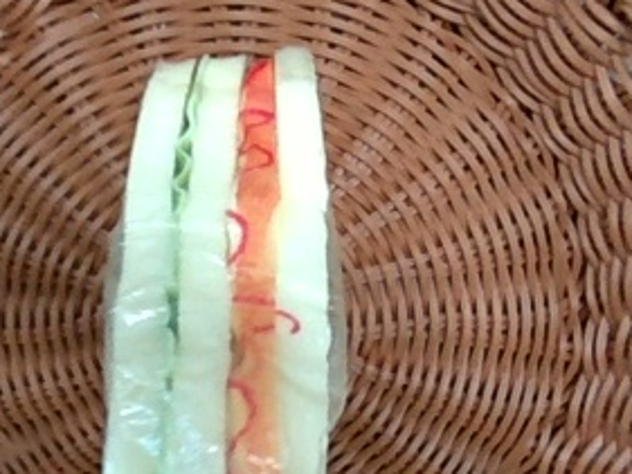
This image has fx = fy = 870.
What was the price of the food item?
The photo cannot show its price.
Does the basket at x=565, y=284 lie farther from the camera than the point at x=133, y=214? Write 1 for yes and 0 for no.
1
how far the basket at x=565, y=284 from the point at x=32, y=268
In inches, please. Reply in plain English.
Approximately 6.6 inches.
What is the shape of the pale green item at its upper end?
Its upper end is a row of narrow, upright layers with a slightly uneven top edge.
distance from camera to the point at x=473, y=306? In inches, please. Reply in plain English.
Depth: 11.0 inches.
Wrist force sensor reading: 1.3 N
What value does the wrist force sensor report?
1.3 N
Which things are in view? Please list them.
A wrapped sandwich and a brown wicker surface.
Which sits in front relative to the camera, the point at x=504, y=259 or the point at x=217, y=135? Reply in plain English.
The point at x=217, y=135.
